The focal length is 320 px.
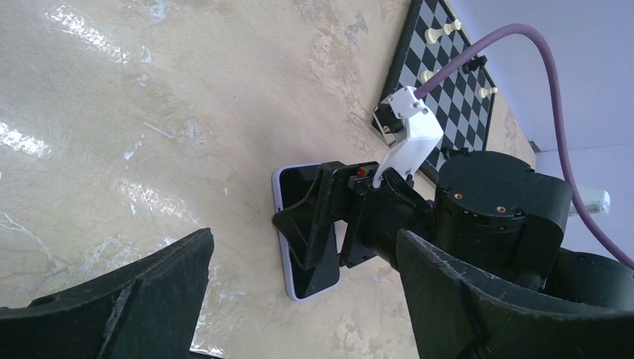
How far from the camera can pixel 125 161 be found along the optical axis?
0.260m

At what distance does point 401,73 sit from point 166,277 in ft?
1.505

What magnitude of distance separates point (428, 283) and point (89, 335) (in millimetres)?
93

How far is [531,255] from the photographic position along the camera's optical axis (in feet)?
0.592

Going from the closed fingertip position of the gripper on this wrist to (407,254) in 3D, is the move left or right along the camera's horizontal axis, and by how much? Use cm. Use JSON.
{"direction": "right", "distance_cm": 4.3}

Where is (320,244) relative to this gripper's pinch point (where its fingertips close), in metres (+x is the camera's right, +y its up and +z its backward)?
(0.007, -0.030, -0.137)

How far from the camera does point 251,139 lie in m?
0.336

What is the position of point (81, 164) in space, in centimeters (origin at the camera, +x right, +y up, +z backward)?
(-18.3, 1.3, -24.1)

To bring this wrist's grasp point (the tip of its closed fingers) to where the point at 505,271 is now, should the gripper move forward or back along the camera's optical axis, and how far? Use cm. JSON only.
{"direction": "forward", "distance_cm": 4.7}

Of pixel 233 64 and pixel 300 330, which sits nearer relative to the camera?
pixel 233 64

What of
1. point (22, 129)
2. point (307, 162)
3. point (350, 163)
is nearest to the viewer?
point (22, 129)

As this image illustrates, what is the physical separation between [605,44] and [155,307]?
880 mm

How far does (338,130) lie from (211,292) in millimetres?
242

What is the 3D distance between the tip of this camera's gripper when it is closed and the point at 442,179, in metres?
0.094

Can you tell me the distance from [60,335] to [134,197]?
0.228 m

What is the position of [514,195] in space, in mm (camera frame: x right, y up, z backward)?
(105, -7, -174)

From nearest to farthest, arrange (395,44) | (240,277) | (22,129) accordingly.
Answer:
(22,129) → (240,277) → (395,44)

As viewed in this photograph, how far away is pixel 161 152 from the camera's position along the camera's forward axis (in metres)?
0.278

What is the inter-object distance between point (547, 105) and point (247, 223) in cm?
85.6

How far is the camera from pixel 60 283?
23.0 centimetres

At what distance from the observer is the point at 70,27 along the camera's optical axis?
0.241 metres

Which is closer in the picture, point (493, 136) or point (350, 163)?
point (350, 163)

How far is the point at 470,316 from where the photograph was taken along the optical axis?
7.7 cm

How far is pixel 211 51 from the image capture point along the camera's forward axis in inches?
12.28

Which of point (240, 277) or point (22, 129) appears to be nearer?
point (22, 129)

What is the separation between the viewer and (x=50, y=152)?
0.229 m

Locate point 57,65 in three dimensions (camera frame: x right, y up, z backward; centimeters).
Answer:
(-19.5, 8.6, -23.4)
